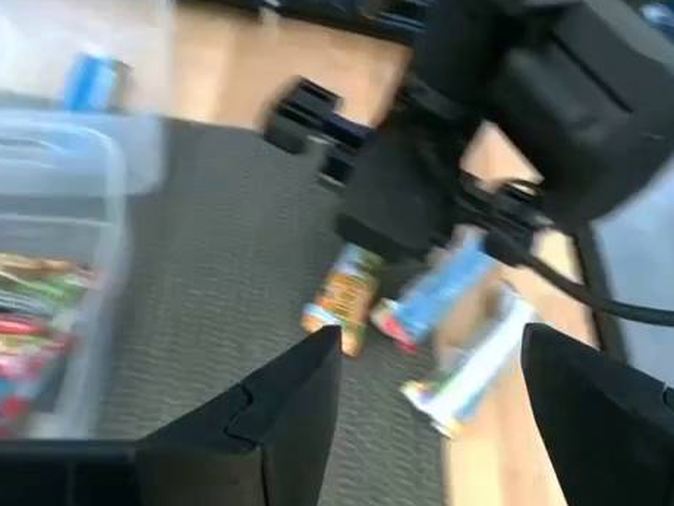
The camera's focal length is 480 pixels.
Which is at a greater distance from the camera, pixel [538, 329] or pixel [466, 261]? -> pixel [466, 261]
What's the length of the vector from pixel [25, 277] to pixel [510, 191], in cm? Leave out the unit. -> 28.6
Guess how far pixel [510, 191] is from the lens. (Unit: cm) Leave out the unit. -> 28.6
